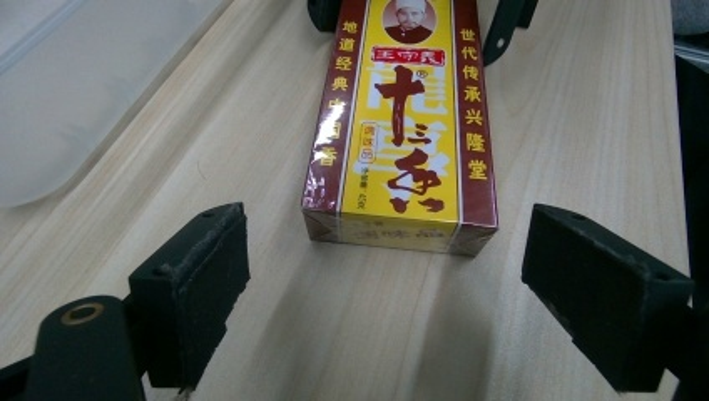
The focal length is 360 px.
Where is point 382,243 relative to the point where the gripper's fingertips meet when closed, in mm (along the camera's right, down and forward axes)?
(0, 7, 12)

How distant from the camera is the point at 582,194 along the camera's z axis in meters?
0.140

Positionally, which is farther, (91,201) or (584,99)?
(584,99)

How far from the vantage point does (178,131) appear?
153mm

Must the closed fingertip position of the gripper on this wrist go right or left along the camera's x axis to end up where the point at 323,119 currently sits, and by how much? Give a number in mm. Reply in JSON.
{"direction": "left", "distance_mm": 20}

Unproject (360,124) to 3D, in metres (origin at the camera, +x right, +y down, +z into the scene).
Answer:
(0.002, -0.026, 0.123)

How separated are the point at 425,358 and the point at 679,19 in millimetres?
1501

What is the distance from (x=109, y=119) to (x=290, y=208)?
0.080 m

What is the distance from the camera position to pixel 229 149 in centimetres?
14.9

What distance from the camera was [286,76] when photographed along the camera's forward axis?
6.65 inches

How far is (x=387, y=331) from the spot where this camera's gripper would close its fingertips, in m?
0.034

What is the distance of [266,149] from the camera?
5.87 inches

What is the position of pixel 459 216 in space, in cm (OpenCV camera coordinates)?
(3.1, 0.5, 10.7)

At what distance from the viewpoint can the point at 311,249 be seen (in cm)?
12.9

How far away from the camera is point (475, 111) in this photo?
0.125m

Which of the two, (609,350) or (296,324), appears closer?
(609,350)

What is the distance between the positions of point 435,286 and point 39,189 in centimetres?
14.3

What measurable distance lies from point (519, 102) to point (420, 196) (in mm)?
86

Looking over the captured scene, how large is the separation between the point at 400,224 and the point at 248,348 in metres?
0.061

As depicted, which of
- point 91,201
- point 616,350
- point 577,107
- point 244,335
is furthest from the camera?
point 577,107

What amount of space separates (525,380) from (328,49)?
159 mm

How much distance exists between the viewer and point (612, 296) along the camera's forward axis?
67mm

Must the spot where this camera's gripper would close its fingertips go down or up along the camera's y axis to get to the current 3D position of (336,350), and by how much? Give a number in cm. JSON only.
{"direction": "down", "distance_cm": 3.9}

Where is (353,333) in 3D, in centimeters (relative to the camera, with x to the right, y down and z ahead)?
(0.0, 4.2, 11.6)

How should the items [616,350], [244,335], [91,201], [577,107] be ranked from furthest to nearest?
[577,107] → [91,201] → [244,335] → [616,350]

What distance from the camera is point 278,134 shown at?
0.153 meters

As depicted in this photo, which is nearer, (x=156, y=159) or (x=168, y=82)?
(x=156, y=159)
